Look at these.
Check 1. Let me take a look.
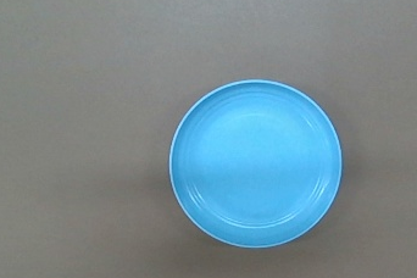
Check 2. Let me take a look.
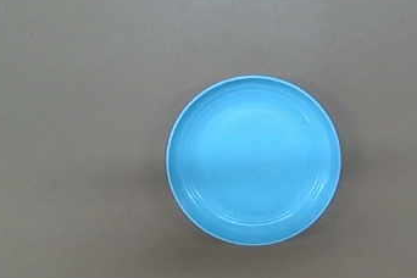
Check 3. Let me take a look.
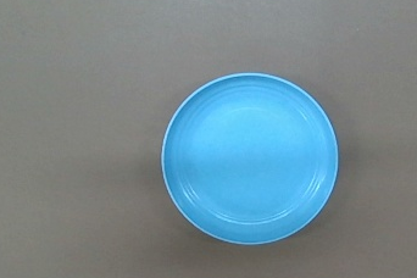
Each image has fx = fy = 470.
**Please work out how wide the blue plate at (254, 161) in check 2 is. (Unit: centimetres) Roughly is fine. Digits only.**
20

